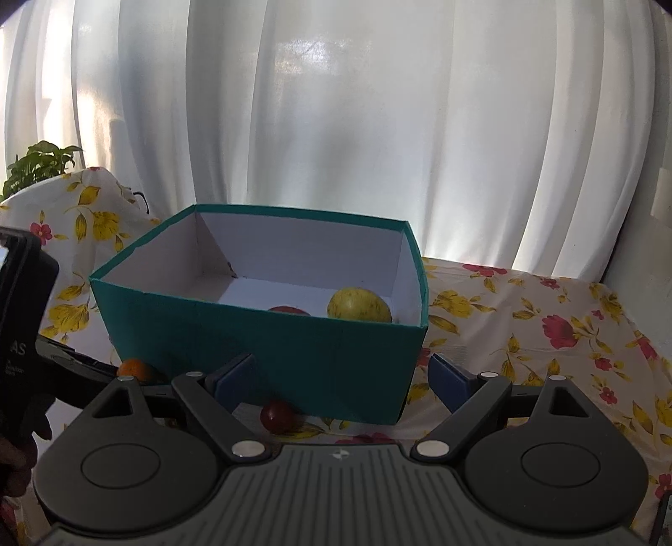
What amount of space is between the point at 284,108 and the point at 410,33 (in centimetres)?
23.0

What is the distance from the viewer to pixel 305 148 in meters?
0.469

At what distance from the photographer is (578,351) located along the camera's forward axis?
0.333 meters

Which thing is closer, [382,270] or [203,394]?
[203,394]

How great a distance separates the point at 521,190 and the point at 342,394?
0.432m

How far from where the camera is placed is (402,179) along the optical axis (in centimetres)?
48.1

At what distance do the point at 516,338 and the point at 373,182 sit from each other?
32.3cm

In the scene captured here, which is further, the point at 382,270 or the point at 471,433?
the point at 382,270

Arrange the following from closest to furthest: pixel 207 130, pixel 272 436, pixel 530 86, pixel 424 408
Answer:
pixel 272 436 < pixel 424 408 < pixel 530 86 < pixel 207 130

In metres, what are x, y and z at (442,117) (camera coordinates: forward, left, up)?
(0.413, -0.154, 0.251)

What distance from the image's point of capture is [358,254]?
39.5 cm

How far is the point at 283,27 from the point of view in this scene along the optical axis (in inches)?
13.87

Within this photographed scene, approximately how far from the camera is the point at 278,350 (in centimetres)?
21.2

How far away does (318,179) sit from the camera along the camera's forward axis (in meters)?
0.497

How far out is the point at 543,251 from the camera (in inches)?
19.27

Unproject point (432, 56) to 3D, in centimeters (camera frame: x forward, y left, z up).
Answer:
(36.1, -13.6, 33.4)

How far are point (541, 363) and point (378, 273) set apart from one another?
0.241 metres

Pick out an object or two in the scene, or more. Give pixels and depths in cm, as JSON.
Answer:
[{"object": "curtain", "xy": [378, 126], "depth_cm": 43.9}]
